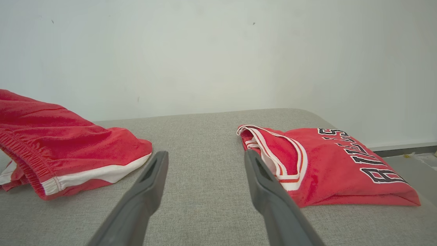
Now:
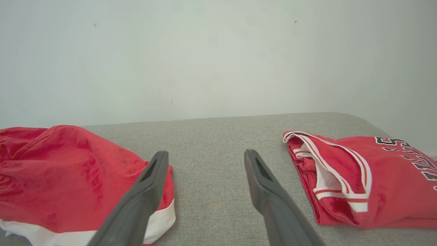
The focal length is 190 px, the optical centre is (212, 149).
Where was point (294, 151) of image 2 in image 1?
[246, 142]
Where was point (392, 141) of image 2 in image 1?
[333, 132]
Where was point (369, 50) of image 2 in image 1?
[321, 51]
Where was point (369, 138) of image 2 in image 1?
[312, 129]
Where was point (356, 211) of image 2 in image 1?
[287, 190]
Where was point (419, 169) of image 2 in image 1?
[349, 154]
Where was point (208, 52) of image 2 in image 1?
[171, 50]
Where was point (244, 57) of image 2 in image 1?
[207, 56]
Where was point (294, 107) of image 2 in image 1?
[256, 104]
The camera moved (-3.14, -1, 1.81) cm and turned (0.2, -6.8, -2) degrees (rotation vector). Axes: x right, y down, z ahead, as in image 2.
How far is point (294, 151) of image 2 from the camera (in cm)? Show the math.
Match in image 1: (246, 142)
Lens distortion: small
With the camera's turn undone = (246, 142) rotated by (-0.2, 6.8, 2) degrees = (270, 144)
Parallax in x = 270 - 294 = -24 px
Pixels from centre = 270 - 212 = 58 px
Depth = (focal length * move right - pixels from centre * move ahead) / parallax = (190 * (-3.14) - 58 * 1.81) / (-24) = (-596.6 - 104.98) / (-24) = -701.58 / (-24) = 29.2 cm
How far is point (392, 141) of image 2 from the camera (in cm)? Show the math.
Match in image 1: (333, 132)
Lens distortion: too large to triangulate
Estimated depth: about 29.6 cm
